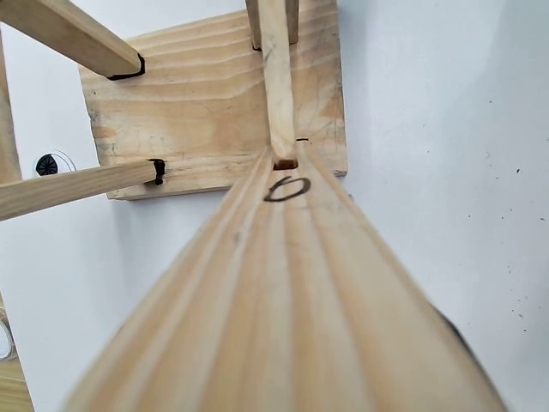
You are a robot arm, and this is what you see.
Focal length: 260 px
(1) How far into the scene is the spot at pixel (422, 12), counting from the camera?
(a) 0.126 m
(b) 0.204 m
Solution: b
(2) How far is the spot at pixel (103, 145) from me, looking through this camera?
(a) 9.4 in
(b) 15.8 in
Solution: a
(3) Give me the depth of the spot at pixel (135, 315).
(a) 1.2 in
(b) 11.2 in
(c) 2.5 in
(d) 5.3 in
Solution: c
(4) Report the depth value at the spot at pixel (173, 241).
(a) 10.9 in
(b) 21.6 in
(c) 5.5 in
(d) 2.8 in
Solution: a
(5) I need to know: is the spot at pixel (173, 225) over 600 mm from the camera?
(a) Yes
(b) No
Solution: b
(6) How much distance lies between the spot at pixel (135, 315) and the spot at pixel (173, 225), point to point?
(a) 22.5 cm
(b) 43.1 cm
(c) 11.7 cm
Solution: a
